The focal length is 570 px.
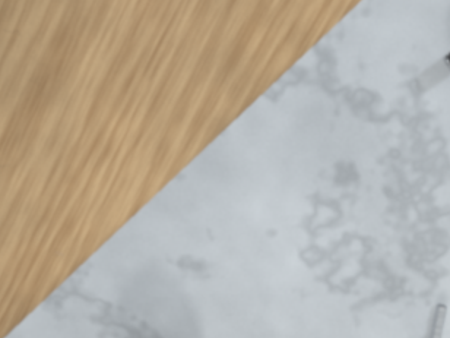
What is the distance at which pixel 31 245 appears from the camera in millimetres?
281

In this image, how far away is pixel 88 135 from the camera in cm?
26.5

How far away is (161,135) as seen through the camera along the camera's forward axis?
258 millimetres

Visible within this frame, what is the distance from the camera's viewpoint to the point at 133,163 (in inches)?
10.35

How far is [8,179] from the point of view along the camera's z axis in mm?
276

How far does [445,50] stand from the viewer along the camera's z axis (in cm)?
22.5

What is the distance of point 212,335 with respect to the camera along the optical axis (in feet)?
0.887

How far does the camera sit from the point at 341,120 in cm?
23.9

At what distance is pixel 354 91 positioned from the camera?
0.236m
